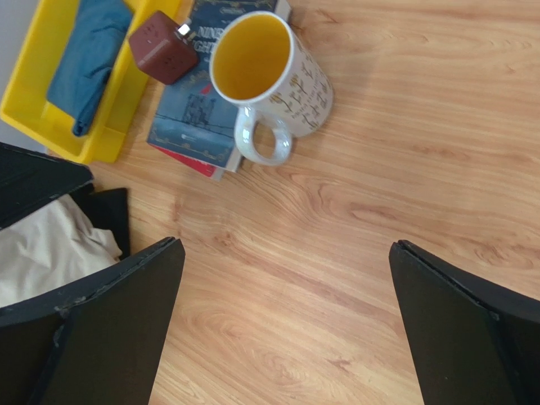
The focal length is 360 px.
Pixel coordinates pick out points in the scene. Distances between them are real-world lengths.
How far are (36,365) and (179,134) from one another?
42.3 centimetres

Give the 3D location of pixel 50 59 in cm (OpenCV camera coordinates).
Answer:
(-37.7, -24.7, 63.6)

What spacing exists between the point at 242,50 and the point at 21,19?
0.497 metres

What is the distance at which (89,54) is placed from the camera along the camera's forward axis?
0.559 meters

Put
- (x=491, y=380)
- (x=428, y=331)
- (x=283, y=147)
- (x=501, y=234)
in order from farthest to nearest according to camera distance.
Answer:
(x=283, y=147), (x=501, y=234), (x=428, y=331), (x=491, y=380)

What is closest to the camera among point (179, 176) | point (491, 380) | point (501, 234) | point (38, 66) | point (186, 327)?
point (491, 380)

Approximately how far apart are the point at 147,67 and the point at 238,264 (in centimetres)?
26.1

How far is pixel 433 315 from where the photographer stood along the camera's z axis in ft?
0.337

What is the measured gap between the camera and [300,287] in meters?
0.405

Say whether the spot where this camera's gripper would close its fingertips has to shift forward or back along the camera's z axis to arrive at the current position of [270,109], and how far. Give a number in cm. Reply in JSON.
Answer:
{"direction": "forward", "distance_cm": 18.8}

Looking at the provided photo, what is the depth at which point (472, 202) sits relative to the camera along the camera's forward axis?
33.6 cm

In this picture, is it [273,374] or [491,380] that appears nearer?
[491,380]

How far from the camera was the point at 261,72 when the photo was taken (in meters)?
0.380

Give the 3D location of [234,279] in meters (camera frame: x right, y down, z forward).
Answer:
(-0.042, 0.094, 0.446)

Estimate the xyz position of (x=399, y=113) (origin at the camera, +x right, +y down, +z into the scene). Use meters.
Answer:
(0.138, -0.094, 0.378)

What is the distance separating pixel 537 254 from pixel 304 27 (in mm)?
353

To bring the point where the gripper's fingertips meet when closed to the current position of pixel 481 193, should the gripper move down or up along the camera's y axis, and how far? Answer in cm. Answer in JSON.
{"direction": "up", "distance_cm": 2.6}

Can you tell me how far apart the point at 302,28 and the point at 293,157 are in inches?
6.41

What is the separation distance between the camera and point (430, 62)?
0.369 metres

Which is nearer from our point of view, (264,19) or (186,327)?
(264,19)

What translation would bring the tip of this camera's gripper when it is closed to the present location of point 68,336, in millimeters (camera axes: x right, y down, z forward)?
(-48, 11, -73)

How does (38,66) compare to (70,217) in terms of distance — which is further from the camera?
(38,66)

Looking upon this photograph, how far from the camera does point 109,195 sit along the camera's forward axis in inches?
21.03

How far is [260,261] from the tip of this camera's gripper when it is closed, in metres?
0.289

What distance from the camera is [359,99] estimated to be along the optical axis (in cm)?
40.0

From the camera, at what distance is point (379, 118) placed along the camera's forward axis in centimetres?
38.7

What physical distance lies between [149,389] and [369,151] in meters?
0.327
